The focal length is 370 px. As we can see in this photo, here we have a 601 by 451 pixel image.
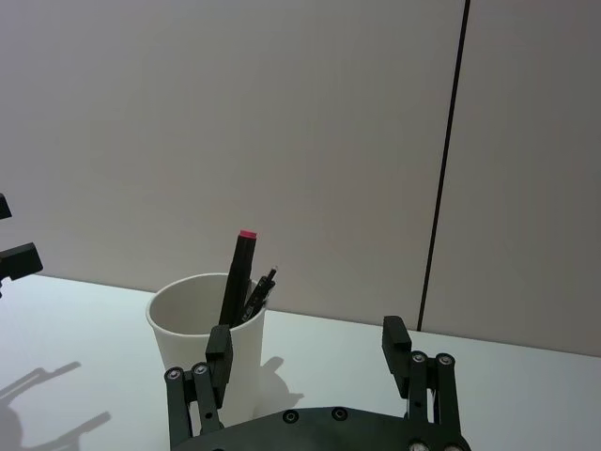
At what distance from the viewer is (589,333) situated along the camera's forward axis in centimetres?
38.5

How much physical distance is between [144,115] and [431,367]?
0.402 metres

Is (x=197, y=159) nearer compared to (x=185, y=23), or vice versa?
(x=185, y=23)

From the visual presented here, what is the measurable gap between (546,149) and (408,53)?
154 millimetres

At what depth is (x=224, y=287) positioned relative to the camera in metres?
0.320

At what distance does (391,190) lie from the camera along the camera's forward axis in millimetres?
384

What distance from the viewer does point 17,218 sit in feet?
1.675

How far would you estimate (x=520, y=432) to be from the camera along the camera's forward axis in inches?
12.02

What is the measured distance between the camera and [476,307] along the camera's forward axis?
0.406 meters

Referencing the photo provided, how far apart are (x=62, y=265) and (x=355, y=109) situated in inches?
17.99

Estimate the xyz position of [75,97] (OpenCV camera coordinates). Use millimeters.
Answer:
(-261, -151, 430)

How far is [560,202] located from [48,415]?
1.649 feet

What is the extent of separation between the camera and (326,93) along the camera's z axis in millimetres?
365

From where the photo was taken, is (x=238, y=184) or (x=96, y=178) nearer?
(x=238, y=184)

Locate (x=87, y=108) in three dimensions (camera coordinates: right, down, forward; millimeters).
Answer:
(-248, -138, 432)

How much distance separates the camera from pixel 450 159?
35.9 centimetres

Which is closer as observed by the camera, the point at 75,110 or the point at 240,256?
the point at 240,256

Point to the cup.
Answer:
(207, 338)
